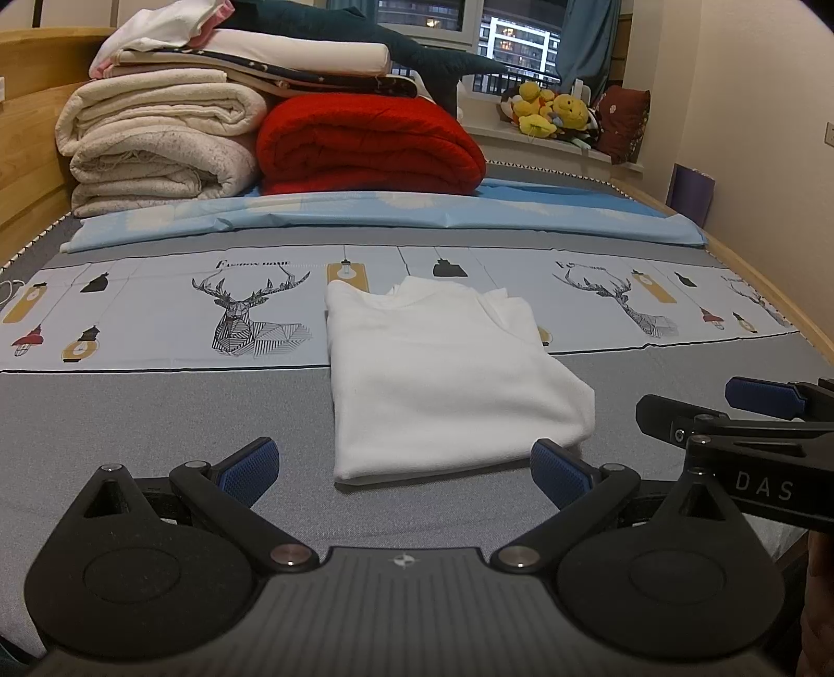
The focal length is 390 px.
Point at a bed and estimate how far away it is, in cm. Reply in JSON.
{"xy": [131, 417], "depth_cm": 32.6}
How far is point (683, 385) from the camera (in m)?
0.446
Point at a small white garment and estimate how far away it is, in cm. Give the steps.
Pixel: (443, 375)
Endpoints: (331, 383), (571, 371)
Size in the image = √((571 − 331)² + (383 − 371)²) = 240 px
Physical size ≈ 23.1 cm
Depth = focal length × physical size / size in the image = 390 × 23.1 / 240 = 37.5 cm
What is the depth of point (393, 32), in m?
0.830
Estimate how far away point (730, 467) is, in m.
0.082
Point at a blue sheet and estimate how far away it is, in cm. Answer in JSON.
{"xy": [365, 214], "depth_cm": 77.5}
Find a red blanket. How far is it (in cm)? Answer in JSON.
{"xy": [370, 146], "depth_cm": 82.9}
